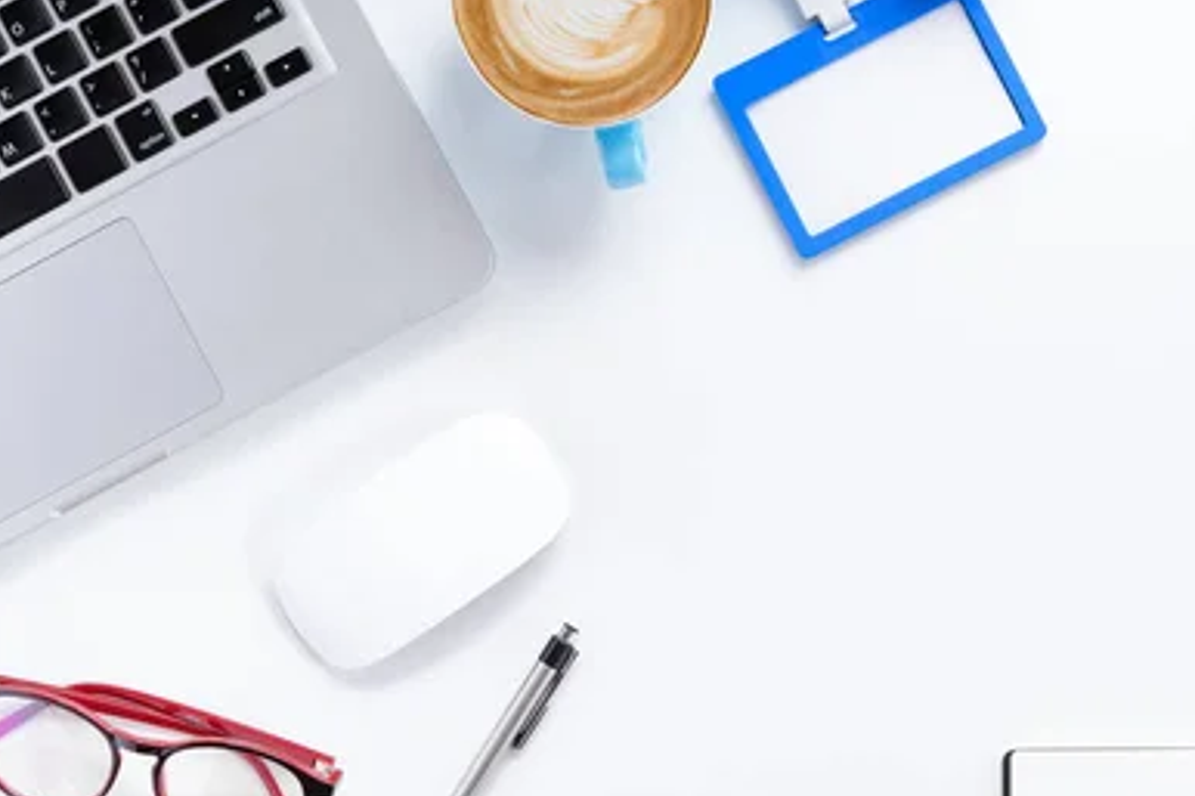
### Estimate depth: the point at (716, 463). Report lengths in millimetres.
about 978 millimetres

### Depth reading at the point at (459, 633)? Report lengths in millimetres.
about 972 millimetres

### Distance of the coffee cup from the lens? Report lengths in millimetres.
about 915 millimetres

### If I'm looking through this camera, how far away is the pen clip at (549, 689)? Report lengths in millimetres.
about 967 millimetres

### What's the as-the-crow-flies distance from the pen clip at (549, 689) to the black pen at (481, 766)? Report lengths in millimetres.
about 37 millimetres

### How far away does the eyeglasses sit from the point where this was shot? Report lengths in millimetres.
about 975 millimetres

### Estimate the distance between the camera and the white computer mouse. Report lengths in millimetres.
about 952 millimetres

